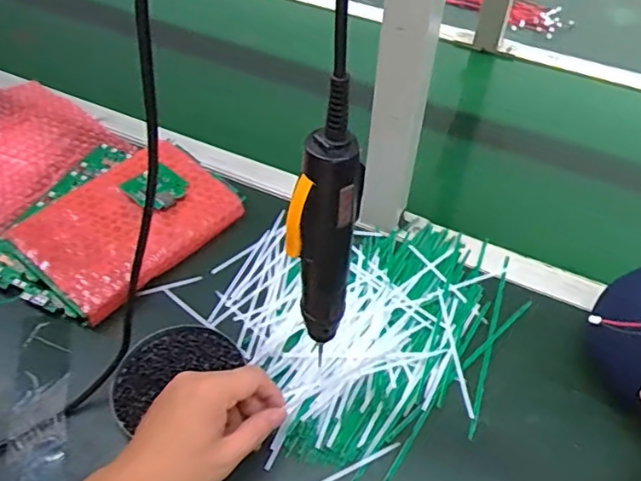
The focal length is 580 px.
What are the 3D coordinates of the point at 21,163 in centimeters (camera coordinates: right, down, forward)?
(-38.2, -9.9, 74.5)

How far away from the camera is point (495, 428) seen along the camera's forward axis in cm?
50.5

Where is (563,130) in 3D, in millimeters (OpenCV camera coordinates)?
(416, -187, 987)

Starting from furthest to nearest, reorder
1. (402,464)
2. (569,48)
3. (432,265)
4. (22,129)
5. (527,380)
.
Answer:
(569,48)
(22,129)
(432,265)
(527,380)
(402,464)

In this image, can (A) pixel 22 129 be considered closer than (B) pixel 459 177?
Yes

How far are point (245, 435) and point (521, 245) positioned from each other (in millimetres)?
872

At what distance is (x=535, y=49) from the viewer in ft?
3.00

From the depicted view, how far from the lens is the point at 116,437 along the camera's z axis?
49.3 centimetres

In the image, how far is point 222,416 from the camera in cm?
42.7

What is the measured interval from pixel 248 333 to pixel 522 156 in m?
0.72

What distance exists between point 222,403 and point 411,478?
0.17m

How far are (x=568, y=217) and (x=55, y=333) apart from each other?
0.91m

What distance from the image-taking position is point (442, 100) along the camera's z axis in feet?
3.32

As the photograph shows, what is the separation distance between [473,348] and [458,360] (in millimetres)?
22

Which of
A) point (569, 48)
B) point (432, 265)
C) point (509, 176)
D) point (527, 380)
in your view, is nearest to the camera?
point (527, 380)

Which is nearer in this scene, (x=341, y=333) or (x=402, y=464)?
(x=402, y=464)

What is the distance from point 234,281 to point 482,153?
66.7 centimetres

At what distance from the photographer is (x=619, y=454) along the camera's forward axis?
0.51m

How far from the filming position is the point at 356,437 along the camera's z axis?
49.1 centimetres

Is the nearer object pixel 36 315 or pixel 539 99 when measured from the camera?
pixel 36 315

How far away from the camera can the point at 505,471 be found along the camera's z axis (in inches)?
19.23

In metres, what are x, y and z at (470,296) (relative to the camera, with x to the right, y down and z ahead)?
(0.152, 0.057, 0.589)

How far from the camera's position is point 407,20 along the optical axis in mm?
469
